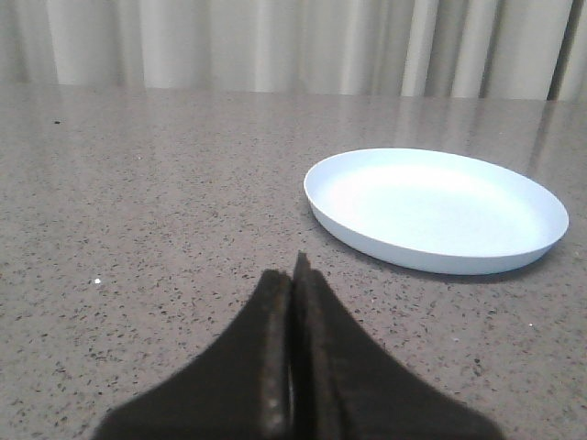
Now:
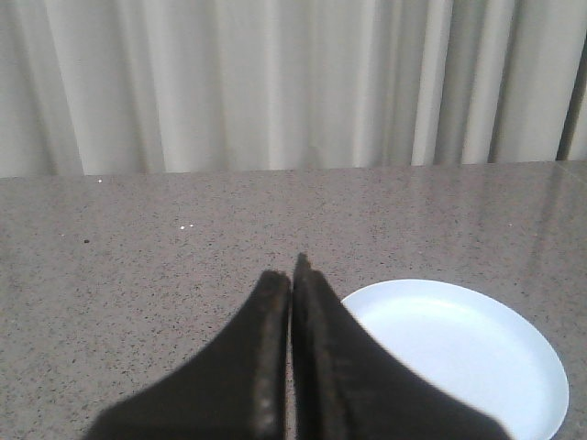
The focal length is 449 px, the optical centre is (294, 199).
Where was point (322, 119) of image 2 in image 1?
[313, 45]
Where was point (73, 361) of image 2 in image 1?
[30, 196]
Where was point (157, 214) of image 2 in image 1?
[134, 112]
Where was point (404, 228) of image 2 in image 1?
[394, 134]
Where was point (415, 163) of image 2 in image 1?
[405, 94]
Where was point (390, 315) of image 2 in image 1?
[378, 183]
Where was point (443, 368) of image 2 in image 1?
[434, 218]
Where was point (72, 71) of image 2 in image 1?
out of view
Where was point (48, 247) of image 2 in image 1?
[12, 125]
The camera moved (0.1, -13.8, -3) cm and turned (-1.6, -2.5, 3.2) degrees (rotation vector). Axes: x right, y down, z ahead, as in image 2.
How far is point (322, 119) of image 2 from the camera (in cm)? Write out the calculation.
Match in image 1: (313, 45)
Lens distortion: small
Corrected for the turn = (313, 45) rotated by (1.6, 2.5, -3.2) degrees = (324, 29)
Disparity in y = 29 − 119 = -90 px
Pixels from centre = 29 − 199 = -170 px
Depth = (focal length × move down − pixels from centre × move ahead) ÷ disparity = (449 × (-13.8) − (-170) × (-3)) ÷ (-90) = (-6196.2 − 510) ÷ (-90) = -6706.2 ÷ (-90) = 74.5 cm
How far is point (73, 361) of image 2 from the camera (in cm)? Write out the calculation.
Match in image 1: (30, 196)
Lens distortion: small
Corrected for the turn = (30, 196) rotated by (1.6, 2.5, -3.2) degrees = (56, 198)
Disparity in y = 198 − 361 = -163 px
Pixels from centre = 198 − 199 = -1 px
Depth = (focal length × move down − pixels from centre × move ahead) ÷ disparity = (449 × (-13.8) − (-1) × (-3)) ÷ (-163) = (-6196.2 − 3) ÷ (-163) = -6199.2 ÷ (-163) = 38.0 cm
